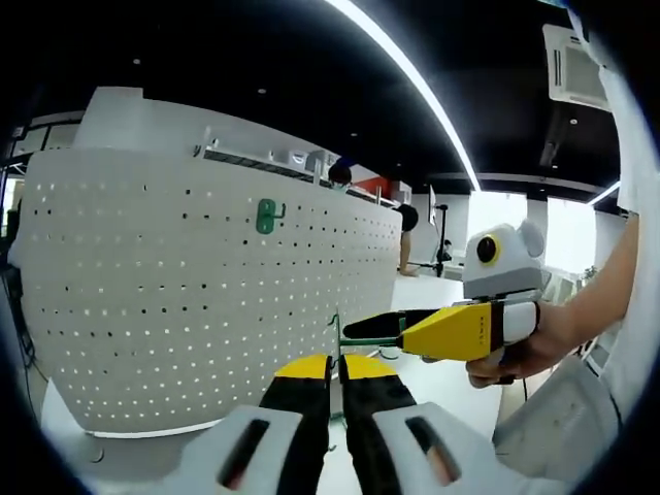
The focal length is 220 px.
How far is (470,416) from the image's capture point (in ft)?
0.85

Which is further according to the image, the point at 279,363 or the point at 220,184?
the point at 279,363

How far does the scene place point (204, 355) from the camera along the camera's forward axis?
0.716 feet

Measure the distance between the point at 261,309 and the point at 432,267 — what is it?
212.7 centimetres

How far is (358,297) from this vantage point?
0.43m

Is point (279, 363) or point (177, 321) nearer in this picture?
point (177, 321)

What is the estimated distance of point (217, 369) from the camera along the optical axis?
0.23m

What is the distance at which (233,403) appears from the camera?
0.25 meters

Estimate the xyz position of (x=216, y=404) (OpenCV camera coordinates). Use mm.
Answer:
(-170, 222, 227)

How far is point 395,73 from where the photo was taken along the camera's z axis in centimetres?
175.2

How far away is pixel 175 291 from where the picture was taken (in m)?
0.19

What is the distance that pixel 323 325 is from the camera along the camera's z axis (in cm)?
36.9

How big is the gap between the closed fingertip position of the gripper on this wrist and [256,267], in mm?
172

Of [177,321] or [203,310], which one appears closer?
[177,321]

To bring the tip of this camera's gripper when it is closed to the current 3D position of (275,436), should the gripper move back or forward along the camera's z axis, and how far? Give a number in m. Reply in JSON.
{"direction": "back", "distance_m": 0.080}

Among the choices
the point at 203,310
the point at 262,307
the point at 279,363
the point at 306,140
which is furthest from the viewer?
the point at 306,140

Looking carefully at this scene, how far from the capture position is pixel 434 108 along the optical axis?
1.86 m

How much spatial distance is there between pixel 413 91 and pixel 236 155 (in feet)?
7.28

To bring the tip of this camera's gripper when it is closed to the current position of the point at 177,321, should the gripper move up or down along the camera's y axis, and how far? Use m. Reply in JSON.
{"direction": "down", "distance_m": 0.027}

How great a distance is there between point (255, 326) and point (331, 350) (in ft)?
0.60

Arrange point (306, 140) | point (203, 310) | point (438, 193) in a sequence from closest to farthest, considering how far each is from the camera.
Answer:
point (203, 310) < point (306, 140) < point (438, 193)

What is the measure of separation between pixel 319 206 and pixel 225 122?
2.81 m

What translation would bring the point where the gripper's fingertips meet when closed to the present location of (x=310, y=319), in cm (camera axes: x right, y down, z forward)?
(-3.3, 5.8, 22.1)

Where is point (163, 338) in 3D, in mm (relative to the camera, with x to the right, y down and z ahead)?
(-193, 98, 179)

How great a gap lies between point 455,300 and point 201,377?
126.1 cm

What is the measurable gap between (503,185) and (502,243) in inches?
227.52

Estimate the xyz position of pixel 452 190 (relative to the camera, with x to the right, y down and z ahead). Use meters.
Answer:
(3.113, -1.623, 4.916)
